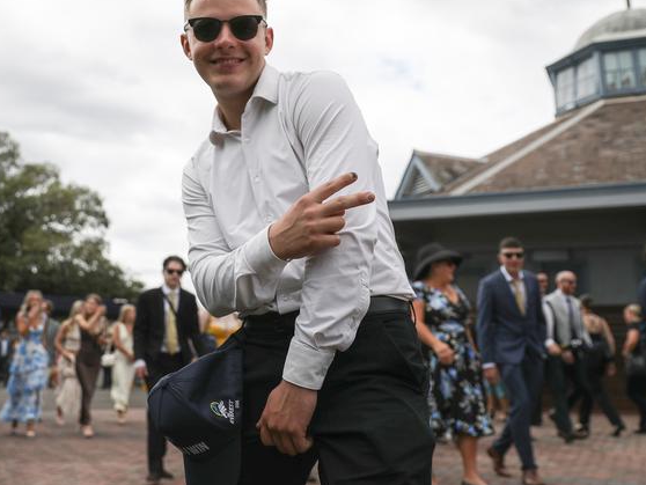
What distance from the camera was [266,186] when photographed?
1993mm

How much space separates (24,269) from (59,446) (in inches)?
1449

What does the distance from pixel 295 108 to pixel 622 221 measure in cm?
1591

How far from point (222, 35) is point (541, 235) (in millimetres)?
15754

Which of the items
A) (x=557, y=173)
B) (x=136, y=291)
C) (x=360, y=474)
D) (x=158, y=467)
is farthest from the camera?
(x=136, y=291)

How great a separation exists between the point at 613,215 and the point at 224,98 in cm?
1583

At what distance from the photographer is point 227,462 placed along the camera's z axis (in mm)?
1923

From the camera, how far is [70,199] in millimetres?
46944

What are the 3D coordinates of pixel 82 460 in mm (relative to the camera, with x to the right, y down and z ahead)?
(-2525, 2288, 8140)

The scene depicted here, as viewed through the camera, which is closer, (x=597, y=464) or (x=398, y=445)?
(x=398, y=445)

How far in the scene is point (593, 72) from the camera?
898 inches

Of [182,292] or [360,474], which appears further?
[182,292]

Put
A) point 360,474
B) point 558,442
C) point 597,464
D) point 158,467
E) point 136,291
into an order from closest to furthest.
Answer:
point 360,474 → point 158,467 → point 597,464 → point 558,442 → point 136,291

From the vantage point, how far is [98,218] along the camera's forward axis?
160 ft

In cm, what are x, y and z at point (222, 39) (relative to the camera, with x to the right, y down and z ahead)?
(-27, -54, 205)

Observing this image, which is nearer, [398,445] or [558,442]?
[398,445]

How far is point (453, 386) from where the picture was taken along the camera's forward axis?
6.22 meters

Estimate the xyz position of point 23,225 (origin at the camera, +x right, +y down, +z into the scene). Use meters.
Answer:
(-17.84, -1.03, 46.00)

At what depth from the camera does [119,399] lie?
40.9 ft

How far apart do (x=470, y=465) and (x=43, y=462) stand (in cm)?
442

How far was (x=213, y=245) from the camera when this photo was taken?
2139 mm

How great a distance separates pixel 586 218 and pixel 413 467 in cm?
1589

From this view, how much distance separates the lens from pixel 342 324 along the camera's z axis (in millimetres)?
1736
